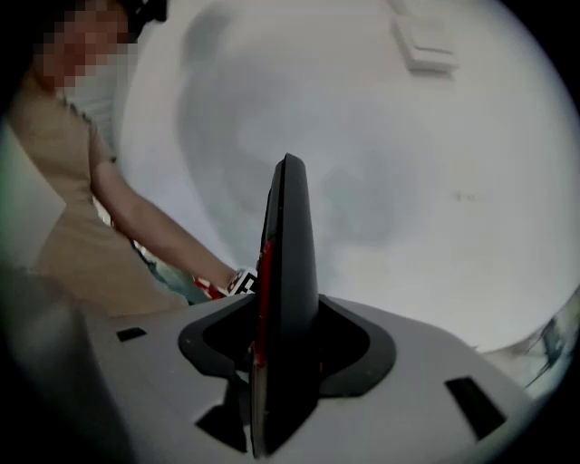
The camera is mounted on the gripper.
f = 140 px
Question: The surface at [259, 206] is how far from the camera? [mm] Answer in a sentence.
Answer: Relative to the camera, the surface at [259, 206] sits at a depth of 422 mm.

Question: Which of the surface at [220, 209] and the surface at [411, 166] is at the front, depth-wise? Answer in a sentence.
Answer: From the camera's viewpoint, the closer of the surface at [220, 209] and the surface at [411, 166] is the surface at [411, 166].

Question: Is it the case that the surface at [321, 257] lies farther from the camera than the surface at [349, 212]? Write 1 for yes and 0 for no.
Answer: 1

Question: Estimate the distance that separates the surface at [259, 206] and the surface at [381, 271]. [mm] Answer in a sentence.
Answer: The estimated distance from the surface at [381, 271] to the surface at [259, 206] is 422 mm.

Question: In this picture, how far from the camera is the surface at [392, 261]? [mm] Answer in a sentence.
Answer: From the viewpoint of this photo, the surface at [392, 261] is 320 mm away.

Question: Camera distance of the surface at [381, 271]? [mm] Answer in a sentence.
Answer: The surface at [381, 271] has a depth from the camera of 355 mm.

